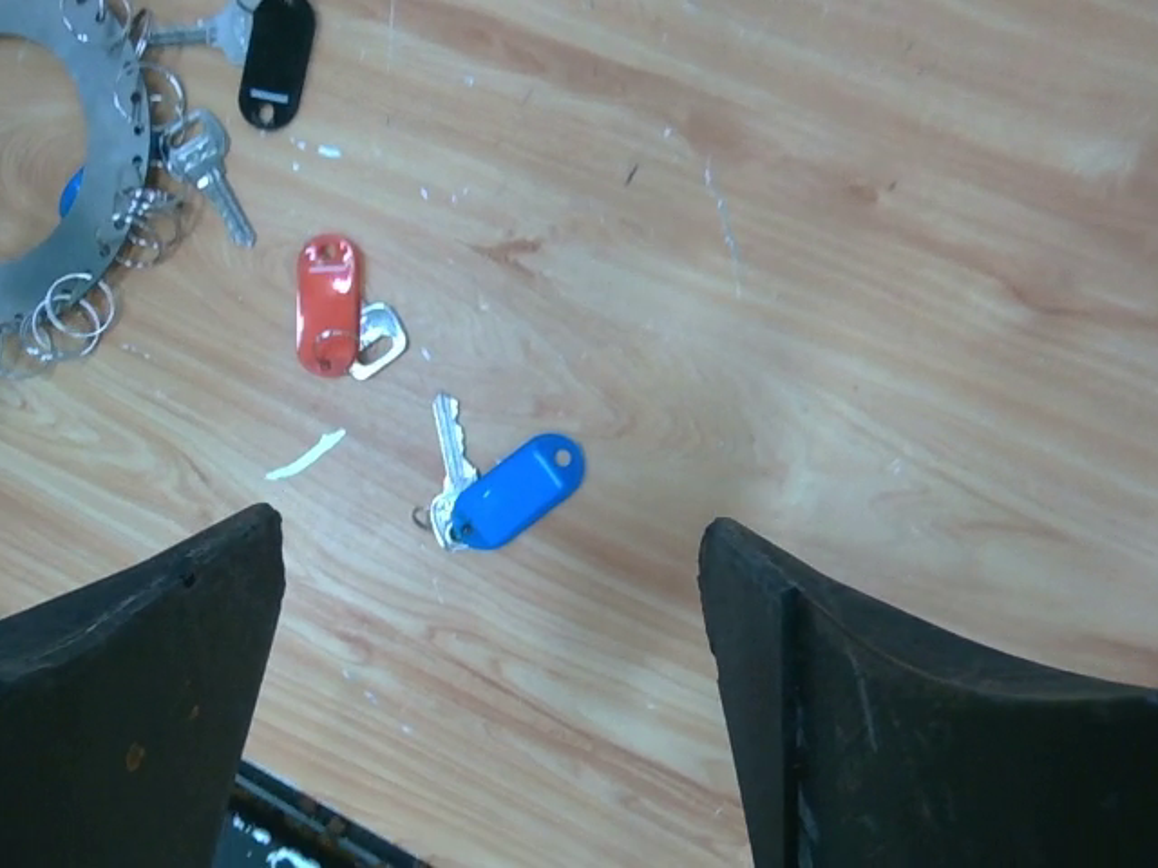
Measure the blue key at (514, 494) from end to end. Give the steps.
Real size ≈ 5.0 cm
Endpoints: (457, 538), (578, 446)
Size in pixels = √((578 − 457)² + (538 − 446)²) = 152 px
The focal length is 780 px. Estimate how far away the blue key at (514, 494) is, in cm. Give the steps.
Depth = focal length × real size / size in pixels = 780 × 5.0 / 152 = 25.7 cm
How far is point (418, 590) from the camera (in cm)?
26.4
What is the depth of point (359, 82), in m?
0.27
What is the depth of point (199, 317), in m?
0.28
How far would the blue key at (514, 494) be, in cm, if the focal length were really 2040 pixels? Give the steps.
Depth = focal length × real size / size in pixels = 2040 × 5.0 / 152 = 67.1 cm
